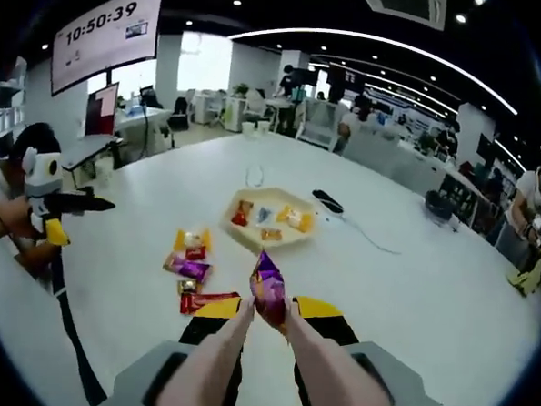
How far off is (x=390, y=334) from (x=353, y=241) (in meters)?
0.244

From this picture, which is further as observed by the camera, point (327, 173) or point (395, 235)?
point (327, 173)

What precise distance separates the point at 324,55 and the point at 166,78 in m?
4.622

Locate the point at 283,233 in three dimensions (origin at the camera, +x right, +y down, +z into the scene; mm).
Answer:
(28, 67, 419)

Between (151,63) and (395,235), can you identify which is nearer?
(395,235)

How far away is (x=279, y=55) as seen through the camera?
5.368 metres

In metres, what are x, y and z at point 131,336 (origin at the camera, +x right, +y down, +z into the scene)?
(-0.211, 0.201, 0.180)

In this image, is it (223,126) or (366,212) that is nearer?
(366,212)

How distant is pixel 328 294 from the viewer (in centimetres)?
30.7

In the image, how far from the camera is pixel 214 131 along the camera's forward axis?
12.601 feet

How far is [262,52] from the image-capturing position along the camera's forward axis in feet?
15.989

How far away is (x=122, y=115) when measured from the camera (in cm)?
161.9

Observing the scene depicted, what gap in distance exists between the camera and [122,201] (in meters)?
0.437

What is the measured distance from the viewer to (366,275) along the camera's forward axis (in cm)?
34.7

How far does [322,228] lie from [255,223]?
165mm

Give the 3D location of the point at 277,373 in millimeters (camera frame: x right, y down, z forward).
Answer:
(11, 231, 185)

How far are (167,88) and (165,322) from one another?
519.4cm

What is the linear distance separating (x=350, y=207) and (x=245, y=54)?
6.187m

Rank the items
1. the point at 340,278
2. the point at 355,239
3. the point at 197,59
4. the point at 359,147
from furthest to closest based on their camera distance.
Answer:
the point at 197,59
the point at 359,147
the point at 355,239
the point at 340,278

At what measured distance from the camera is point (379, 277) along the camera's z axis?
1.126 feet

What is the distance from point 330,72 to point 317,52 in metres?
3.790

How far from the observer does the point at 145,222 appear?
1.277 ft

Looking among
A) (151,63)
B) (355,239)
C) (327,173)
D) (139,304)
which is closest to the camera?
(139,304)
